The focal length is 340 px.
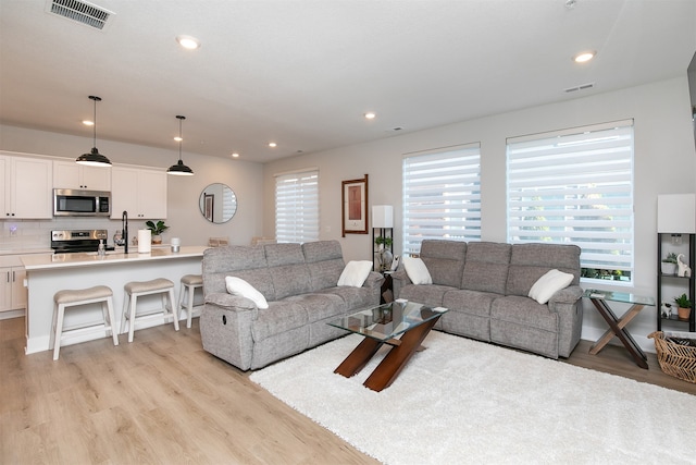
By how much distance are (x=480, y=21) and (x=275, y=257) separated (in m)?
3.01

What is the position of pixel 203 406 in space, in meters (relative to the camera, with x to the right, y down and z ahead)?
(-1.03, 1.25, 2.42)

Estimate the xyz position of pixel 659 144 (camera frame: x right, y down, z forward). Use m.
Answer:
(3.17, -0.90, 3.43)

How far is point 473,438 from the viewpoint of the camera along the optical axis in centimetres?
203

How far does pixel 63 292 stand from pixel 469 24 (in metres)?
4.39

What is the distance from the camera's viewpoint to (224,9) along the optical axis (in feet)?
7.28

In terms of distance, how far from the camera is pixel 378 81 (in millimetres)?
3371

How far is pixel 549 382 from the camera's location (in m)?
2.73

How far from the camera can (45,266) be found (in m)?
3.16

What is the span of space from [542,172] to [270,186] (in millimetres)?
5638

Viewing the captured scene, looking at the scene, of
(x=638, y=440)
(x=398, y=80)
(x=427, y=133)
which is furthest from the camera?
(x=427, y=133)

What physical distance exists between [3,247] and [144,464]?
5030 mm

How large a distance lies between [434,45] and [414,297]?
274cm

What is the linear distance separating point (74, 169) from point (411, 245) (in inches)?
209

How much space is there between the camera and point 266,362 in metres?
3.03

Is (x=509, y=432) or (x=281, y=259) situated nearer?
(x=509, y=432)

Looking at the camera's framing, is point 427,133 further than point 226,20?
Yes

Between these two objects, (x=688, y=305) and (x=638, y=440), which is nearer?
(x=638, y=440)

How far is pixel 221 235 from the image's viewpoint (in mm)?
7391

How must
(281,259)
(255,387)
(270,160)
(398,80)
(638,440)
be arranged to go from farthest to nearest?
(270,160), (281,259), (398,80), (255,387), (638,440)

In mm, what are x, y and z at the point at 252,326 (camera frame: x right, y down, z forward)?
(-832, 818, 2953)

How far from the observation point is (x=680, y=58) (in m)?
2.93

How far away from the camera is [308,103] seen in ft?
13.2
